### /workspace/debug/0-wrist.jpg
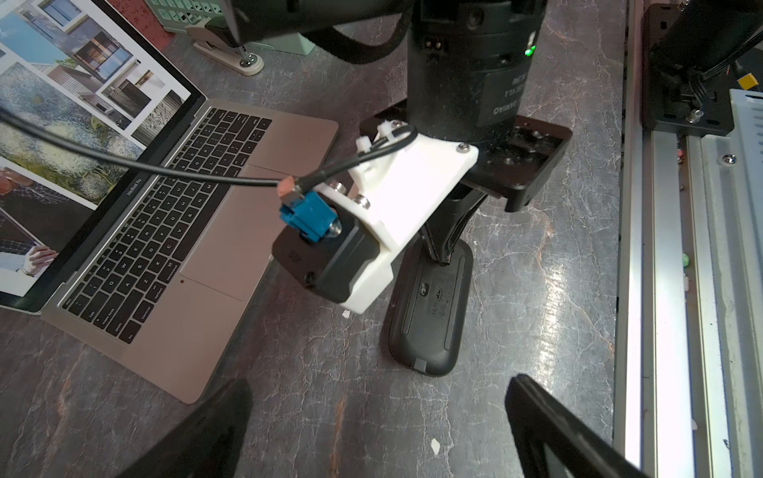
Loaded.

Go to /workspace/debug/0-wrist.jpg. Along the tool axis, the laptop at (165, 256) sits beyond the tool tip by 184 mm.
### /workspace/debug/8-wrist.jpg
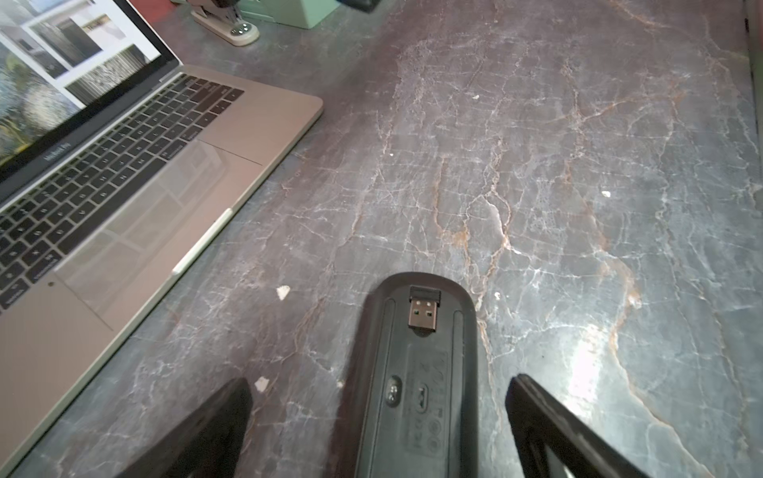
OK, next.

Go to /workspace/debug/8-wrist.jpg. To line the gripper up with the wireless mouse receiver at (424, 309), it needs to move 21 mm to the right.
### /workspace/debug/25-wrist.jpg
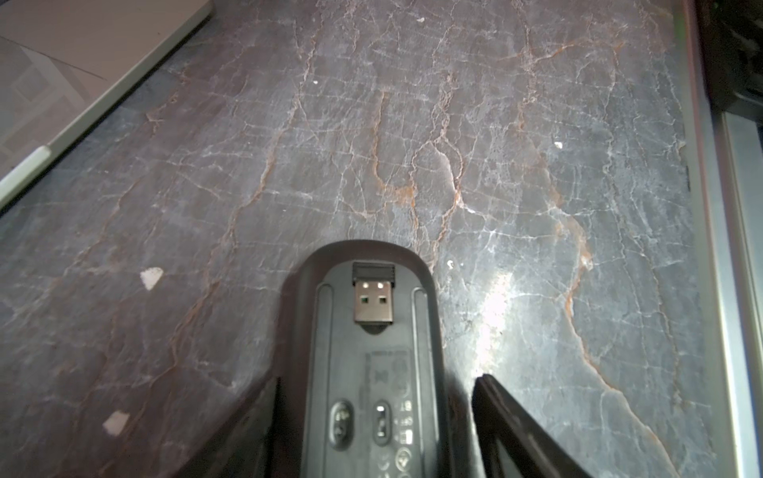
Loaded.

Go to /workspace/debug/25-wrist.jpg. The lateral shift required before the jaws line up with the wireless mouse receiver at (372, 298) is 2 mm to the left.
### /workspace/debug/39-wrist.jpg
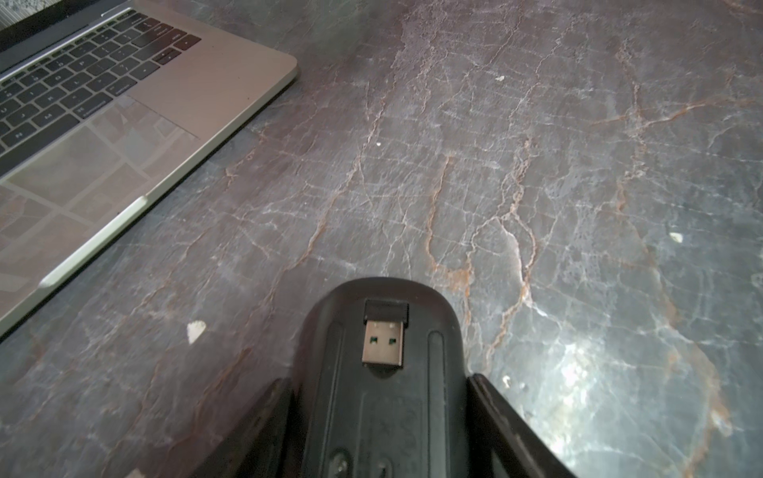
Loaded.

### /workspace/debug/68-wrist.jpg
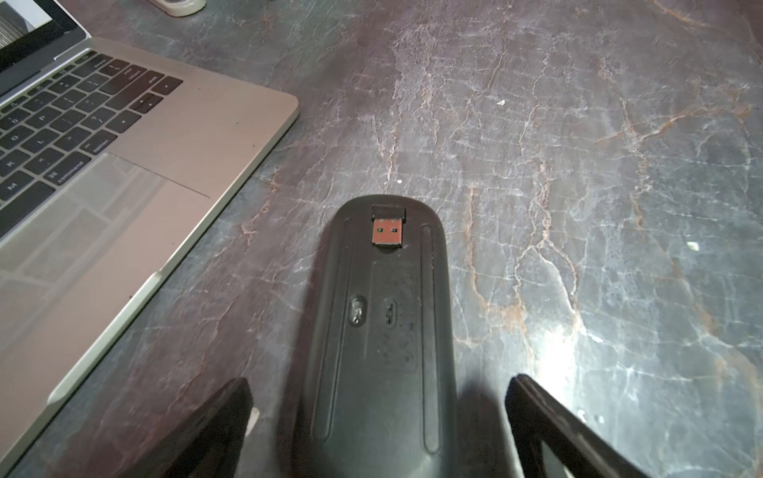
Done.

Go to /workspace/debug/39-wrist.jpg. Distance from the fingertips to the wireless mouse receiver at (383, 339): 22 mm.
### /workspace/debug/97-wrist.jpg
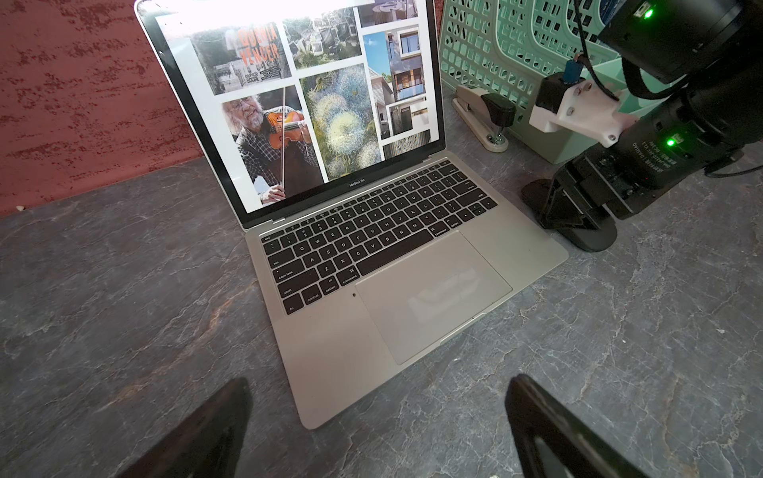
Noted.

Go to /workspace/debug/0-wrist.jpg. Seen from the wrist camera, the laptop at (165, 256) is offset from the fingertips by 229 mm to the left.
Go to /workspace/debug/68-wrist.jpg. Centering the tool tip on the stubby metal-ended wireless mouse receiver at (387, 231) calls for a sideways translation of 4 mm to the right.
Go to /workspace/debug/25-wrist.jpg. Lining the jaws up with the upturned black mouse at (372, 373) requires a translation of 2 mm to the left and 17 mm up.
